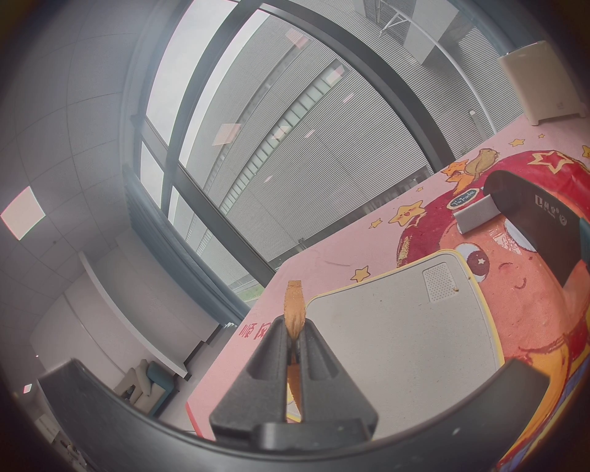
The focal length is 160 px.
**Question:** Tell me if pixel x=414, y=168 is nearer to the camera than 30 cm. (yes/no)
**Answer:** No.

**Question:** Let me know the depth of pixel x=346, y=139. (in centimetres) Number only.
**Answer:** 67.7

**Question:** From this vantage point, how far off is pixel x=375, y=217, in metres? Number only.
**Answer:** 0.364

